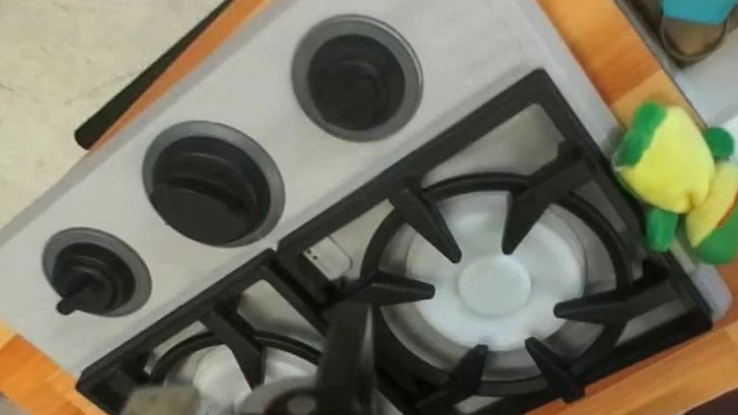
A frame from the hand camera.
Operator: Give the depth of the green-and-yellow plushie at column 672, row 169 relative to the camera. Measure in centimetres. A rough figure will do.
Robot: 26
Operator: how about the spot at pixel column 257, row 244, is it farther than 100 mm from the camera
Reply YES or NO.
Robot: YES
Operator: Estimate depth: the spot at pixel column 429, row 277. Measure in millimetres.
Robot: 311
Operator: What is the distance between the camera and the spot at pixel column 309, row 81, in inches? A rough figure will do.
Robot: 11
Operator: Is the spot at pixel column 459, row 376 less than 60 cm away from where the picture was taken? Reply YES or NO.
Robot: YES
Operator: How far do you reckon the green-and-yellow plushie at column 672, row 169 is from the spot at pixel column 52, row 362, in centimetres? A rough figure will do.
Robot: 34
